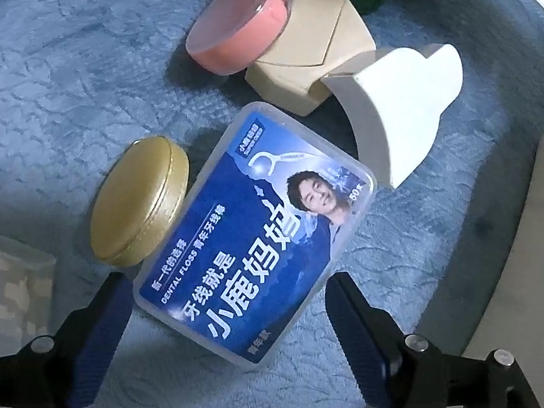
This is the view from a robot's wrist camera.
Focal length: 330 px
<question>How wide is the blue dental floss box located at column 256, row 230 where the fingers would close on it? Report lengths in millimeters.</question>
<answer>I'd put it at 56 millimeters.</answer>
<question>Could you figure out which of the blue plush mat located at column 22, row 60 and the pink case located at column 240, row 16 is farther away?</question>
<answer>It's the blue plush mat.</answer>
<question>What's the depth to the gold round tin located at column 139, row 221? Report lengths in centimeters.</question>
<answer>Looks like 10.3 centimeters.</answer>
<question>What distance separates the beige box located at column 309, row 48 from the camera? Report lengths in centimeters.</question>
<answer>Somewhere near 11.7 centimeters.</answer>
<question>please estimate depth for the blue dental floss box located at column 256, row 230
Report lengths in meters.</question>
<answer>I'd say 0.106 meters.</answer>
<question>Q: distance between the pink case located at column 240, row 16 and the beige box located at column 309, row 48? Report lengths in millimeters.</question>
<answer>They're about 30 millimeters apart.</answer>
